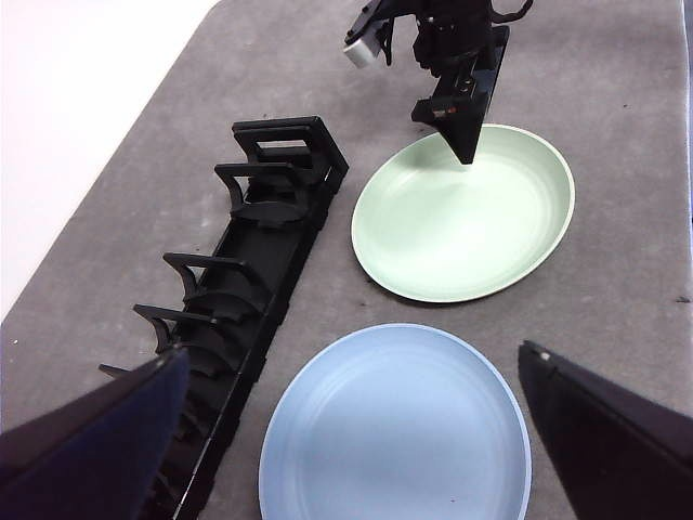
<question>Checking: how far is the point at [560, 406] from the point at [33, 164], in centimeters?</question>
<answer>78.2</answer>
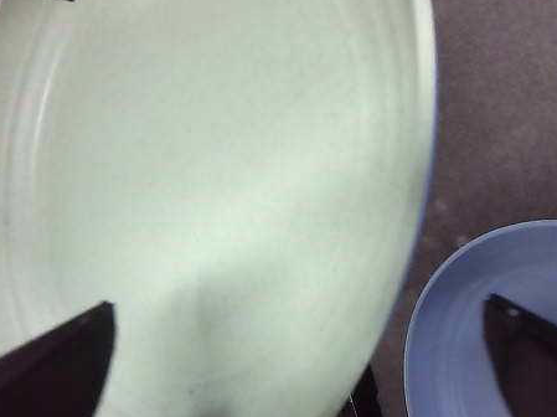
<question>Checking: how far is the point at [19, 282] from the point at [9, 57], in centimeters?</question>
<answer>7.8</answer>
